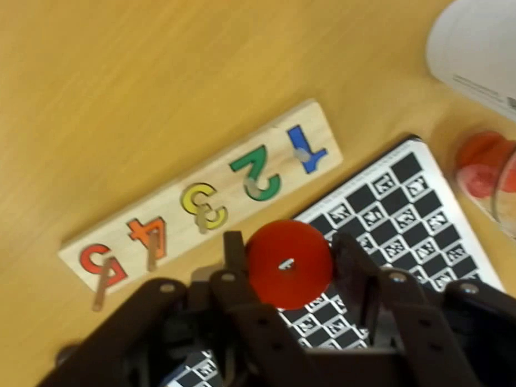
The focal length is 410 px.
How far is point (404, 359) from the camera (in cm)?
8.8
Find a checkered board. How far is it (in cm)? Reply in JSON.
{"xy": [405, 214], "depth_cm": 32.9}
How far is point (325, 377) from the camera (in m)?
0.088
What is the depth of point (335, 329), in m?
0.373
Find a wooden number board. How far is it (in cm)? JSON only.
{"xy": [222, 185], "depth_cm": 29.2}
